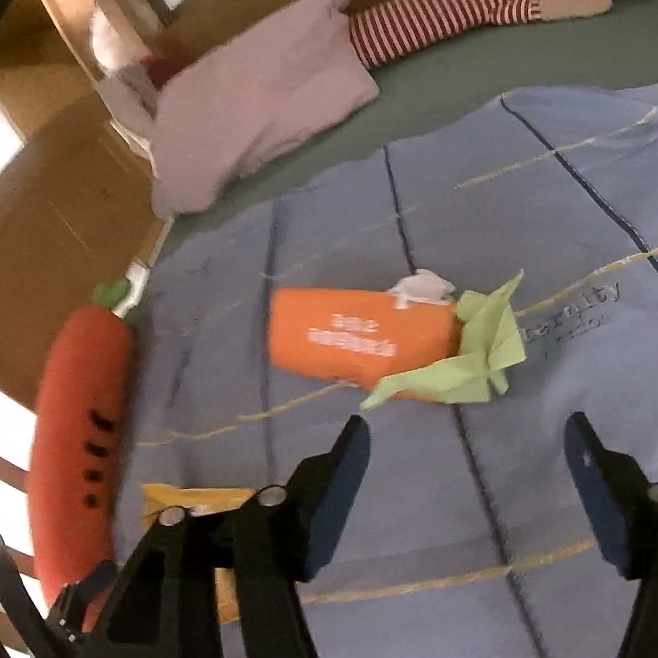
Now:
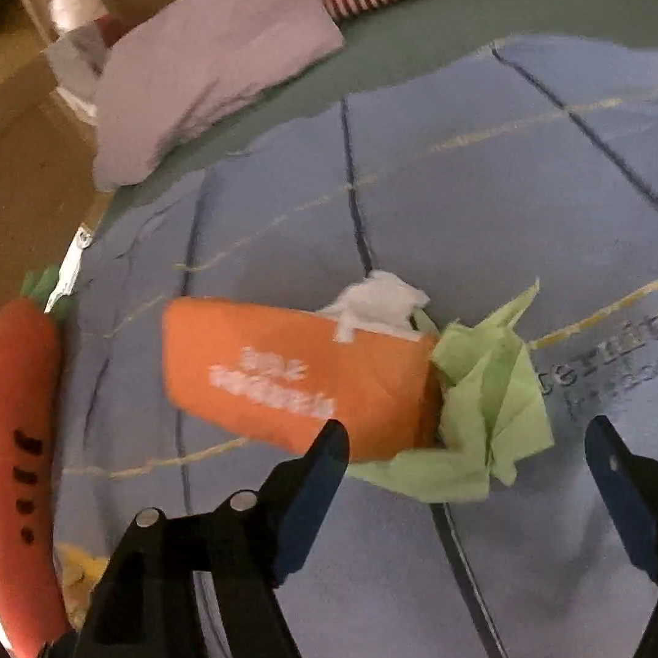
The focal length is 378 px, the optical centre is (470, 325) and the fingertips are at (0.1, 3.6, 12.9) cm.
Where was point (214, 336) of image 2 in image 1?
[311, 309]
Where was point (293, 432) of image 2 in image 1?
[366, 367]
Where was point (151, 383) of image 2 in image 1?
[235, 363]
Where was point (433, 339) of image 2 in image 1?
[455, 303]
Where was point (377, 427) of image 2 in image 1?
[422, 356]
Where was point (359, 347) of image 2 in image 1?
[412, 311]
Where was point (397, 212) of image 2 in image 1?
[432, 231]
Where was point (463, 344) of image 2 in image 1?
[471, 301]
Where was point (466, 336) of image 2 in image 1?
[474, 297]
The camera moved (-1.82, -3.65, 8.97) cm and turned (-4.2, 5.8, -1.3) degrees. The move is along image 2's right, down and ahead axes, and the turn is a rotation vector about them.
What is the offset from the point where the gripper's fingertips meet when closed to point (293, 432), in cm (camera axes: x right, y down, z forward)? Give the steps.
Match in image 1: (366, 367)
Lens distortion: too large to triangulate
Depth ≈ 13.8 cm
Right of the camera ≈ -7.2 cm
Down from the camera ≈ 4.3 cm
Offset = (right, down, depth) - fingertips = (-7.2, 4.3, 13.8) - (0.1, 3.6, 12.9) = (-7.3, 0.7, 0.9) cm
Would closing now pinch that exact spot? no
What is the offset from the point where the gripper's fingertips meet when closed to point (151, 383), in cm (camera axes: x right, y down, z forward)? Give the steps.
Match in image 1: (235, 363)
Lens distortion: too large to triangulate
Depth ≈ 21.1 cm
Right of the camera ≈ -24.8 cm
Down from the camera ≈ 4.5 cm
Offset = (right, down, depth) - fingertips = (-24.8, 4.5, 21.1) - (0.1, 3.6, 12.9) = (-24.9, 0.9, 8.2) cm
Would closing now pinch that exact spot? no
